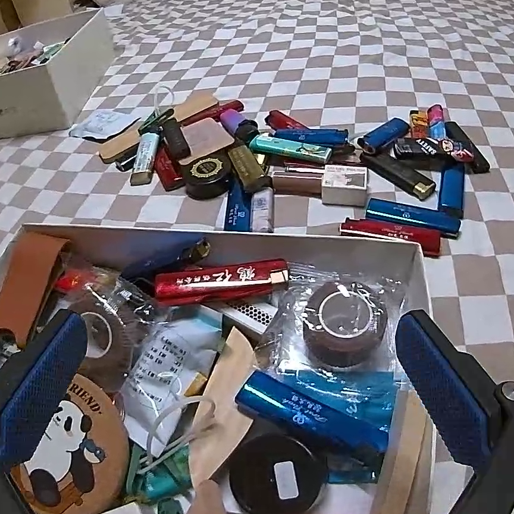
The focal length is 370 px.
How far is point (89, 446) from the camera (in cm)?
15.9
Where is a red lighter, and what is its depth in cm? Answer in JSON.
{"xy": [244, 280], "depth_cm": 21.0}
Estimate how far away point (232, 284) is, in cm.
21.0
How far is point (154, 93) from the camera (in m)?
0.544
